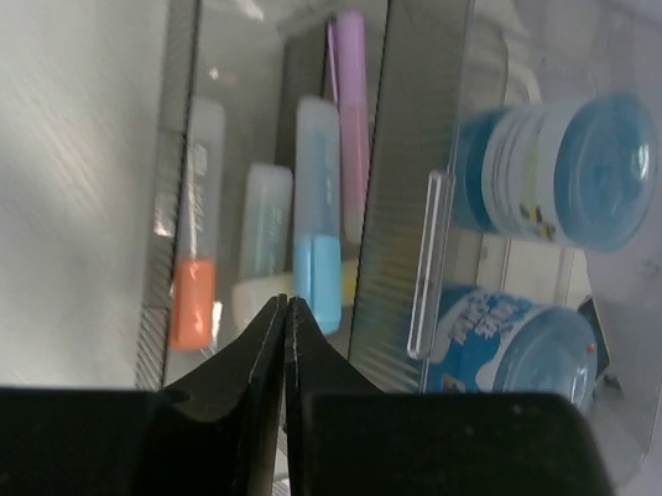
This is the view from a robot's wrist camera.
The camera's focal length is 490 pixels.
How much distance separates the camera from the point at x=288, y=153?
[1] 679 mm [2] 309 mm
[2] 309 mm
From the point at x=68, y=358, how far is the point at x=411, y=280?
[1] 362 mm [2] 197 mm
[2] 197 mm
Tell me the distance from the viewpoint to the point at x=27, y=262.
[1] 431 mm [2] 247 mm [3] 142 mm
[2] 247 mm
